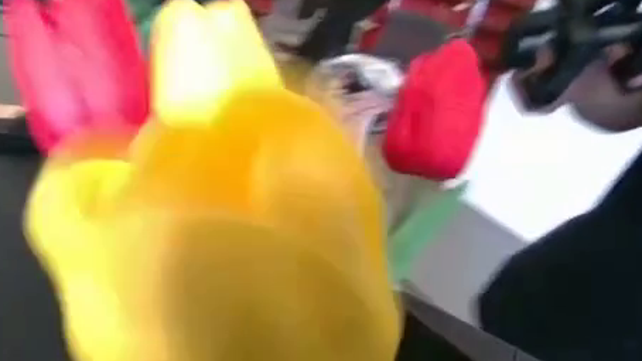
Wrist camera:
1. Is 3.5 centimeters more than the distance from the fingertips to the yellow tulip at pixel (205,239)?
no
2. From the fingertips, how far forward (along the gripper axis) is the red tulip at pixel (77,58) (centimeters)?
1.2
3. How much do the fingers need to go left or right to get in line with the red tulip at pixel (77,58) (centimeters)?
5.0 left
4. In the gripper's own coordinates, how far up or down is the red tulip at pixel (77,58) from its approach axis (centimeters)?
5.7 up
